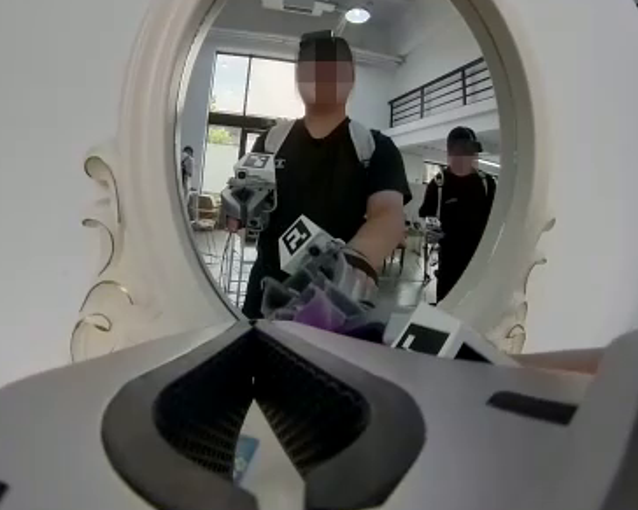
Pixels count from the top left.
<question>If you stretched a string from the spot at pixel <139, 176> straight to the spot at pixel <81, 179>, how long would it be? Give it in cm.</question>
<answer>approximately 6.4 cm</answer>
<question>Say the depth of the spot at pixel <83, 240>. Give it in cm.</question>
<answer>approximately 19.8 cm</answer>
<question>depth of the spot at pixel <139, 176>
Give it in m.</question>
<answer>approximately 0.192 m</answer>
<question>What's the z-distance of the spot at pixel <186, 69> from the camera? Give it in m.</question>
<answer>approximately 0.189 m</answer>
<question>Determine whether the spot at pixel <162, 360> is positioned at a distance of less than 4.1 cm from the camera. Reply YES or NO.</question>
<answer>NO</answer>
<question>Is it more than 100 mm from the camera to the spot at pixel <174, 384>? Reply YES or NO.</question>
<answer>NO</answer>
